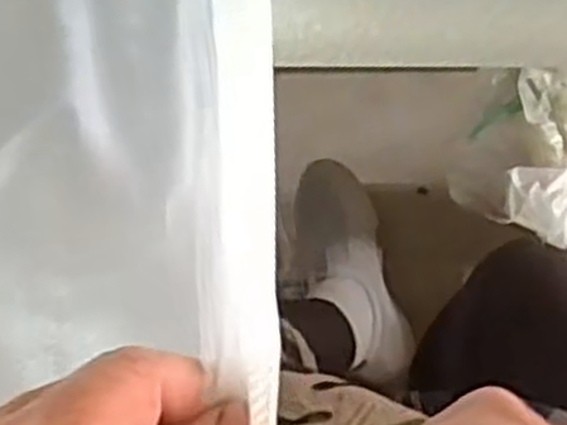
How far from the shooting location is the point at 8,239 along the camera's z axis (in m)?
0.30

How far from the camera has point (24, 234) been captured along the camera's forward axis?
0.30m

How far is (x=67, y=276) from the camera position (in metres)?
0.29

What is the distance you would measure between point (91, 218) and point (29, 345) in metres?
0.05

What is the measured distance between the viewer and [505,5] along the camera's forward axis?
0.39 meters

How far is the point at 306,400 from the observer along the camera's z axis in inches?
18.49

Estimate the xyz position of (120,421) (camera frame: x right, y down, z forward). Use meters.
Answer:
(-0.033, 0.042, 0.196)

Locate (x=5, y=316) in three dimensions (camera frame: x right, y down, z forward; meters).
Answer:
(-0.081, 0.030, 0.280)

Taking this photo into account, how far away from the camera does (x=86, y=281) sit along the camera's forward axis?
0.29 metres

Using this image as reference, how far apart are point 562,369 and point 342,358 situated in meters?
0.34

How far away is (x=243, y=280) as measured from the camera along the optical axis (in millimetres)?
239

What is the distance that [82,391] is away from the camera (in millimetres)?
194

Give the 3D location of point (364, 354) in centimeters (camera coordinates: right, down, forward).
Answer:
(7.6, 13.2, 87.6)

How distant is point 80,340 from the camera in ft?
0.91
